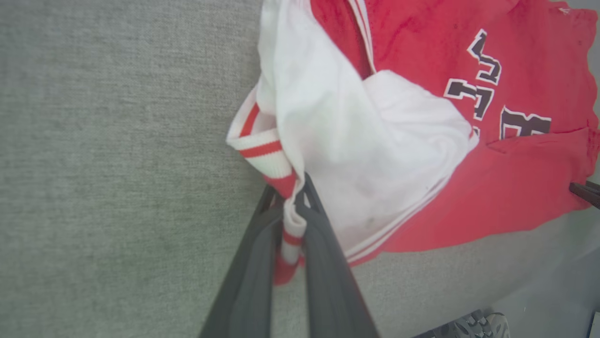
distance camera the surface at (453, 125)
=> approx. 12 centimeters
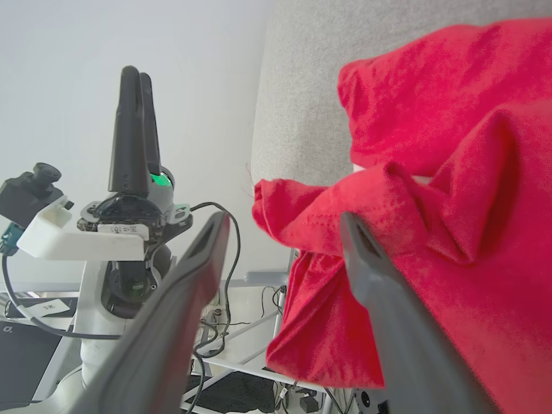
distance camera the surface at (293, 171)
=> approx. 32 centimeters
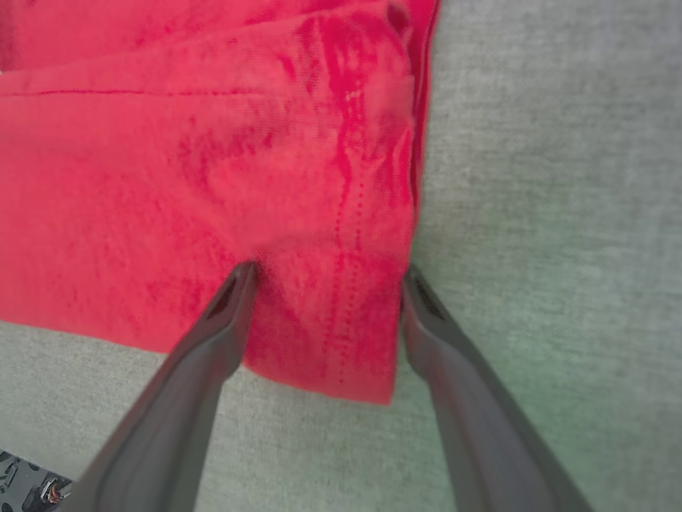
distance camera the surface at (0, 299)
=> approx. 13 centimeters
